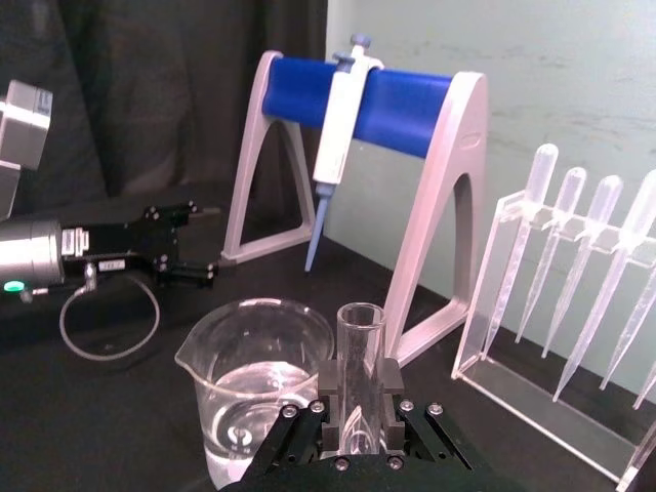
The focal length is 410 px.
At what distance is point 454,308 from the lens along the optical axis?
485 millimetres

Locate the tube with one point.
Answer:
(361, 337)

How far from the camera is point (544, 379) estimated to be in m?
0.41

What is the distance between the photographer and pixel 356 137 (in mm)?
401

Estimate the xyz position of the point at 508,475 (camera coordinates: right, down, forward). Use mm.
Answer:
(143, 180, 316)

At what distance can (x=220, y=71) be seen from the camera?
78.2 centimetres

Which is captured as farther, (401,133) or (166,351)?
(166,351)

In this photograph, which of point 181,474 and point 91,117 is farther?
point 91,117

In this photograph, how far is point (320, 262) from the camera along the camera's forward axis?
59.9 cm

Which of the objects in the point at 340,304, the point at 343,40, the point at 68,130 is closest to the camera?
the point at 340,304

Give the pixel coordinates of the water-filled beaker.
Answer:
(252, 381)

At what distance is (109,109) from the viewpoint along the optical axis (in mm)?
693

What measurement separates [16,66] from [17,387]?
1.567 ft

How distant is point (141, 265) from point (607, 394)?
18.43 inches

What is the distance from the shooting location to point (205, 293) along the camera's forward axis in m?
0.51

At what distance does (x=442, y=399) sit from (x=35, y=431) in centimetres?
35.4

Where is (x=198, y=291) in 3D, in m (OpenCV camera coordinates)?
(-0.163, 0.057, 0.509)

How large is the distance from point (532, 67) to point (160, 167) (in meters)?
0.68

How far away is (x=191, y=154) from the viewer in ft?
2.69
